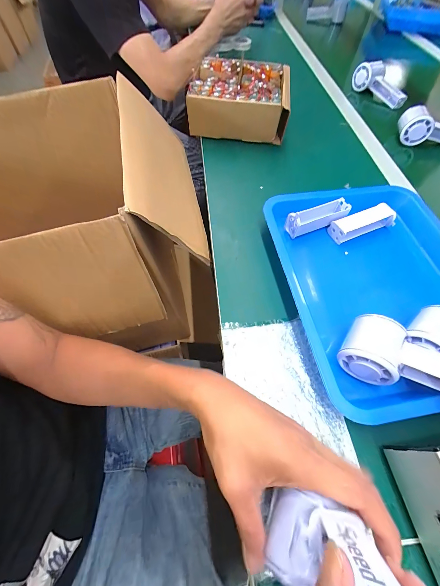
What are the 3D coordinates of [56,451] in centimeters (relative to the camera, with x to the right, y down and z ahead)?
(-20.6, 19.9, 31.4)

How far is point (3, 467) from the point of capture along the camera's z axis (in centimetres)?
25.8

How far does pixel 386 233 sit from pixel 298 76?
45.7 cm

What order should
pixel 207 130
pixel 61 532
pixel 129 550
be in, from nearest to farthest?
pixel 61 532, pixel 129 550, pixel 207 130

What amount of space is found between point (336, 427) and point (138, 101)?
0.639 metres

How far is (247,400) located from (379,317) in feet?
0.571

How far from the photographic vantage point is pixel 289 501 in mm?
196

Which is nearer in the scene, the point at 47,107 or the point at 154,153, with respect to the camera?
the point at 47,107

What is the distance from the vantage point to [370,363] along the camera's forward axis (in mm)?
251

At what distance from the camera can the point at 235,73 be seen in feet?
1.732

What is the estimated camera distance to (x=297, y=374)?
292 millimetres

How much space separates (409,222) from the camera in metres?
0.421

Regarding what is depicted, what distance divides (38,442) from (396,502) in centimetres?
38.6

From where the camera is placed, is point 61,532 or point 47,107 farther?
point 47,107

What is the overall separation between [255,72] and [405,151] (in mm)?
391

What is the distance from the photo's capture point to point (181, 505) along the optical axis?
1.336 feet

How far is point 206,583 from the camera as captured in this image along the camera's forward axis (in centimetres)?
37.2

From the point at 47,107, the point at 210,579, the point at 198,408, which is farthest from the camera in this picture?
the point at 47,107

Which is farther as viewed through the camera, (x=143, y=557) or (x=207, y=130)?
(x=207, y=130)

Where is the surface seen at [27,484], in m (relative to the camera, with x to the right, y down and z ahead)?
(-0.217, 0.217, 0.283)

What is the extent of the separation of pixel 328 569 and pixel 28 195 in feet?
2.480

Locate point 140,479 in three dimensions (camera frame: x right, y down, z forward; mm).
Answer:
(-126, 298, 400)

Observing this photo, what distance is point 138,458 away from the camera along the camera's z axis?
0.416 m
